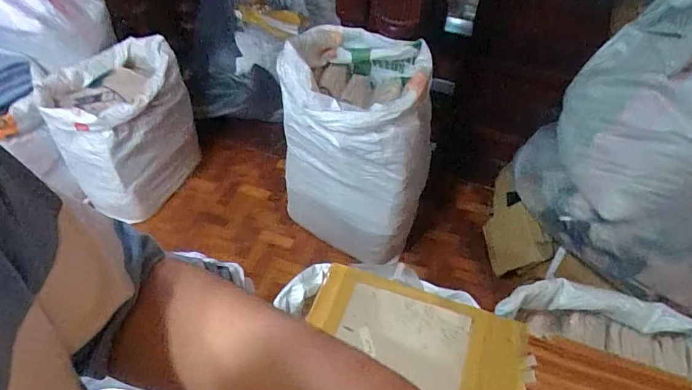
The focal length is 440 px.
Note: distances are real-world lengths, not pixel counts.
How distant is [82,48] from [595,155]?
1532mm

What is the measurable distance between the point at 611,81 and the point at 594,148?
0.17 metres

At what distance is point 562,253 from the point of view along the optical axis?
4.174 feet

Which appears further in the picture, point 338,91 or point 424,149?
point 338,91

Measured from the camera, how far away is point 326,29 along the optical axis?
3.874ft

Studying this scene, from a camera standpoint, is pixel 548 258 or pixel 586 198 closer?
pixel 586 198

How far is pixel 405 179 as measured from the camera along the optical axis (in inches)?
47.42

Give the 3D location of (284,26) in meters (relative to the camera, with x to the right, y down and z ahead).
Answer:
(-0.248, -0.678, 1.779)

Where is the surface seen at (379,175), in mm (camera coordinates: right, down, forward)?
(91, -54, 1205)

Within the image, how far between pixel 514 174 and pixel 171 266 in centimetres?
123.7

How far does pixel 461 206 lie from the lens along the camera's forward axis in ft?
5.73

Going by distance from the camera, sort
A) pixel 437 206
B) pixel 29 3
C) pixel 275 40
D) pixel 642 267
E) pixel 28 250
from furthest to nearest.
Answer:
pixel 437 206 > pixel 275 40 > pixel 29 3 > pixel 642 267 > pixel 28 250

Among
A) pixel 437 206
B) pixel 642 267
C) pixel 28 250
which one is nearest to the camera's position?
pixel 28 250

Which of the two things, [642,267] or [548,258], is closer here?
[642,267]

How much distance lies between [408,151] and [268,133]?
0.84 meters

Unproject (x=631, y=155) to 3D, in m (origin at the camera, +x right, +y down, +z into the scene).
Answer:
(0.692, -0.096, 1.074)

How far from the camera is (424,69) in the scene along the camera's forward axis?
3.835 ft

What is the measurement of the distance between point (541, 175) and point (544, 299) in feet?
1.84

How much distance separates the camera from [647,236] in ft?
3.55

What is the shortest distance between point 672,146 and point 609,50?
1.050 ft

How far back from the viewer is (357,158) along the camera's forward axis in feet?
3.83

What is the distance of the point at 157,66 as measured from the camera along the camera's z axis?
143.6 cm

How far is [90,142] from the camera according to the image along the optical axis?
1347 millimetres
